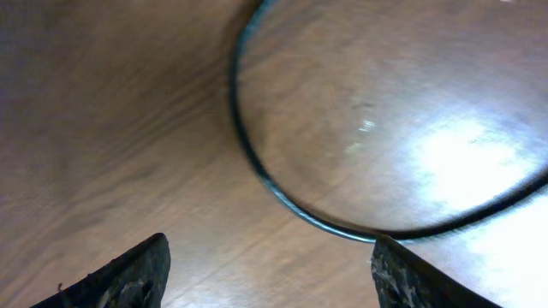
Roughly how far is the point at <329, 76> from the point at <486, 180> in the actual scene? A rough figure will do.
The straight-line distance between the point at <329, 76> and the point at <486, 180> is 0.11m.
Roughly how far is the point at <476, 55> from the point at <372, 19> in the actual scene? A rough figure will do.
The straight-line distance between the point at <476, 55> and the point at <372, 19> is 0.05m.
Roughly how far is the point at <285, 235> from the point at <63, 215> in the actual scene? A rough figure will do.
The straight-line distance between the point at <285, 235> and the point at <63, 215> is 0.15m.
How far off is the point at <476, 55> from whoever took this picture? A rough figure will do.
The picture puts the point at <476, 55> at a depth of 0.14m.
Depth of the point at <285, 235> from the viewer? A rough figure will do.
The point at <285, 235> lies at roughly 0.17m from the camera.
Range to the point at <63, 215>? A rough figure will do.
The depth of the point at <63, 215> is 0.18m.
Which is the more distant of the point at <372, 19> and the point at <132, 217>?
Looking at the point at <372, 19> and the point at <132, 217>, the one further back is the point at <132, 217>.
